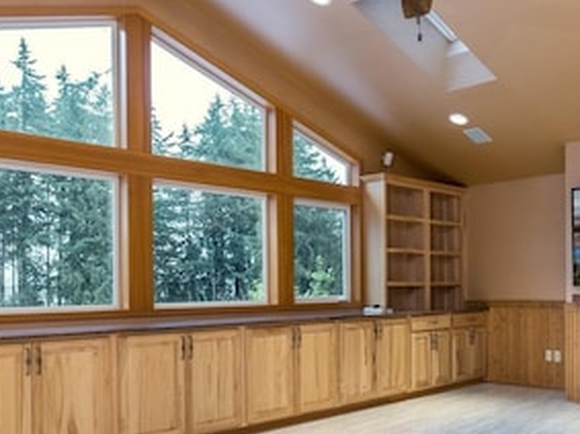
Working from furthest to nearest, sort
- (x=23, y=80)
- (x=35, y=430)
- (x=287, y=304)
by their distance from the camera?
1. (x=287, y=304)
2. (x=23, y=80)
3. (x=35, y=430)

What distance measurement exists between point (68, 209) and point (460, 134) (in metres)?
3.77

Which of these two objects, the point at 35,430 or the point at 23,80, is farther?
the point at 23,80

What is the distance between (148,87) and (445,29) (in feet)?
8.51

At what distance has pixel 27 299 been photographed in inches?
198

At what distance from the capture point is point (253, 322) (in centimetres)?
563

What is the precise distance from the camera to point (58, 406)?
4416 millimetres

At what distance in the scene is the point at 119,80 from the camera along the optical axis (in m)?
5.58

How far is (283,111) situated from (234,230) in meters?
1.29

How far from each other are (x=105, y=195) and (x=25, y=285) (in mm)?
893

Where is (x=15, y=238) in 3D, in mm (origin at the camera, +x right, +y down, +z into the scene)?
(-1855, 178, 5065)

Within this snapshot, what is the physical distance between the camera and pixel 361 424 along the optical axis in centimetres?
539

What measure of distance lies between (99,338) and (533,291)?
4677 millimetres

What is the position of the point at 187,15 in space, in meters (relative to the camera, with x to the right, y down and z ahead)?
(-0.80, -1.68, 6.00)

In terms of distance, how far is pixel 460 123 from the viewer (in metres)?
6.55

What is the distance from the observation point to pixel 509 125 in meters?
6.30

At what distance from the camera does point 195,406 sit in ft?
16.4

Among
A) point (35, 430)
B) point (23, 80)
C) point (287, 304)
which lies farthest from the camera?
point (287, 304)

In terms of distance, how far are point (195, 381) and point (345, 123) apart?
10.8 feet

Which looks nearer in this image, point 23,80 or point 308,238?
point 23,80

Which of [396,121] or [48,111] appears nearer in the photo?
[48,111]

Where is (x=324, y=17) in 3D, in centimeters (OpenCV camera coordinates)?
(33, -164, 562)

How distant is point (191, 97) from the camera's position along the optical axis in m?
6.06
